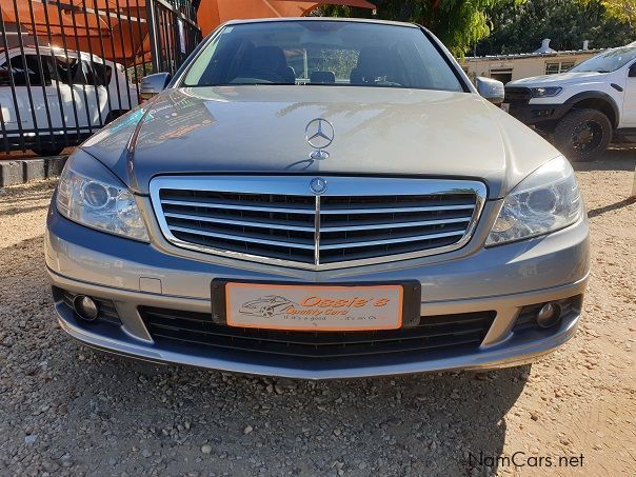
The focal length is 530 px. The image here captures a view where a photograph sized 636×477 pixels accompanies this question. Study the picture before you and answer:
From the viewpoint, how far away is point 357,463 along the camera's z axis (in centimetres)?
168

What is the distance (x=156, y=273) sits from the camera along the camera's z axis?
1590 millimetres

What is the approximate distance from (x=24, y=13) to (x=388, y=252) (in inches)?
317

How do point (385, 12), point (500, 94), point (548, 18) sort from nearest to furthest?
point (500, 94), point (385, 12), point (548, 18)

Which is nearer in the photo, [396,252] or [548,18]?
[396,252]

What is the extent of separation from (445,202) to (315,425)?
0.89m

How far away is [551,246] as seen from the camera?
1.67 meters

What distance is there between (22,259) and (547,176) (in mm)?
3080

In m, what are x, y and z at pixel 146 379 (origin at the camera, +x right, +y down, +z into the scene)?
(-0.67, 0.55, 2.07)

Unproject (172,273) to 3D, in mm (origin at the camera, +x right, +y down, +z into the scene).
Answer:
(-436, 104, 1581)

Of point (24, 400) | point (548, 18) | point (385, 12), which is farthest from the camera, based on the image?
point (548, 18)

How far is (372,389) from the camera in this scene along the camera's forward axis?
204 cm

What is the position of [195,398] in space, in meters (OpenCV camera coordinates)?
(-0.46, 0.60, 1.97)

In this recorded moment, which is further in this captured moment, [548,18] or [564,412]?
[548,18]

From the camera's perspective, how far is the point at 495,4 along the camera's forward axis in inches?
388

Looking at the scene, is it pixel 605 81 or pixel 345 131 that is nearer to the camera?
pixel 345 131

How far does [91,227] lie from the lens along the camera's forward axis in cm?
170

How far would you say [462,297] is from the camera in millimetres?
1584

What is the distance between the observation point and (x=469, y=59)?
21.9m

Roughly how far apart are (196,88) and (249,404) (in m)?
1.60

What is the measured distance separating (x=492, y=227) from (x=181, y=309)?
0.99m

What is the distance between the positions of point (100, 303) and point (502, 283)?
1.28 metres

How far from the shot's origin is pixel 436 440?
1786 millimetres
